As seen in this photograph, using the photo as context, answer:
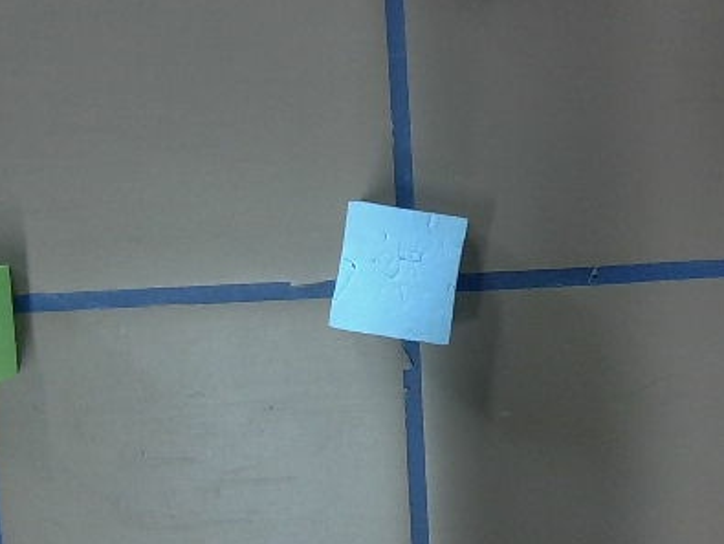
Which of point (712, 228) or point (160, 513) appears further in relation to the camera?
point (160, 513)

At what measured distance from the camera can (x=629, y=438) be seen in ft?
1.50

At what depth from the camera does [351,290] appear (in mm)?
403

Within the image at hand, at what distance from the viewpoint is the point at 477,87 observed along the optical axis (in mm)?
452

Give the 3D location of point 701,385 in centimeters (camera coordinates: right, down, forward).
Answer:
(18.6, 6.2, 45.2)

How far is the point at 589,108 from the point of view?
1.470 ft

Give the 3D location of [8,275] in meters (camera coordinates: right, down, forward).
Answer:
(-0.190, 0.002, 0.475)

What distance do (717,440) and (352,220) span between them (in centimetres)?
23.7

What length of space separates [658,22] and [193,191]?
26.2 centimetres

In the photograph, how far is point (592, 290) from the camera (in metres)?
0.45

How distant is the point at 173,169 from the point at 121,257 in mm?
55

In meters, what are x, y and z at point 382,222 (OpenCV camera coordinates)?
(0.010, -0.023, 0.401)

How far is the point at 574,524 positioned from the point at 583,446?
0.04 meters

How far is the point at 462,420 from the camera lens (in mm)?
463

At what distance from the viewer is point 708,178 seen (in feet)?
1.46

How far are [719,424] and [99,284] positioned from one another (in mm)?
348

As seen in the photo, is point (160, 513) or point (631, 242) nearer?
point (631, 242)

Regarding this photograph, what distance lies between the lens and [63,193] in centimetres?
47.3

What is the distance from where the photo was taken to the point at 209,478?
1.563 ft

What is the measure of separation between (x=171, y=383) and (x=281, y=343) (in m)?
0.07
